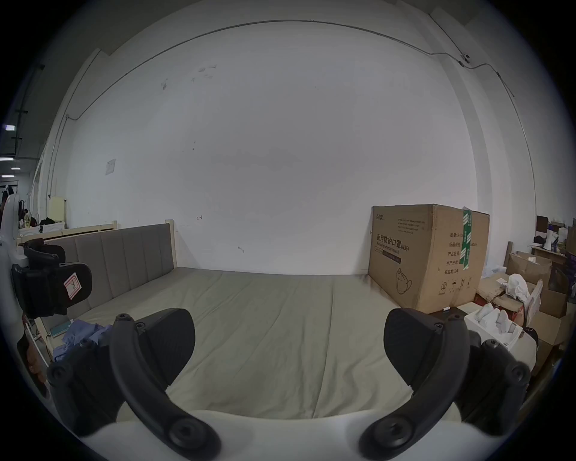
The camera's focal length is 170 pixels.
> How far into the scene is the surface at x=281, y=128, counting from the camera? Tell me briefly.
About 106.6 centimetres from the camera.
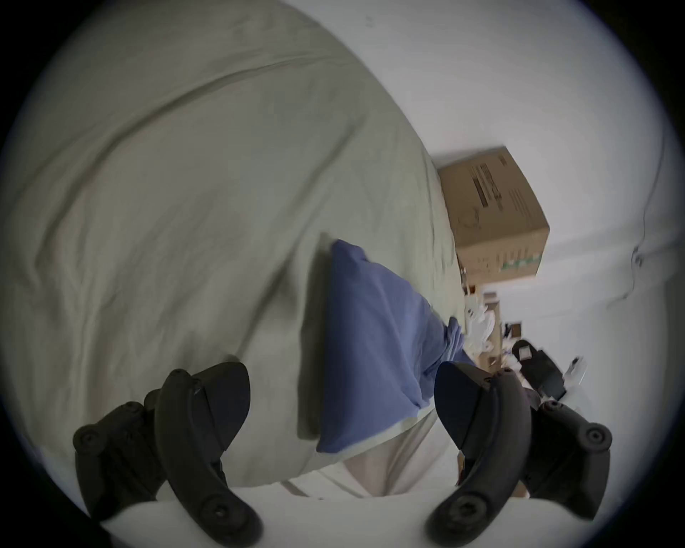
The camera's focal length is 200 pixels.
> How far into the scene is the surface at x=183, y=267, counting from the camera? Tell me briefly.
About 8.3 centimetres from the camera.
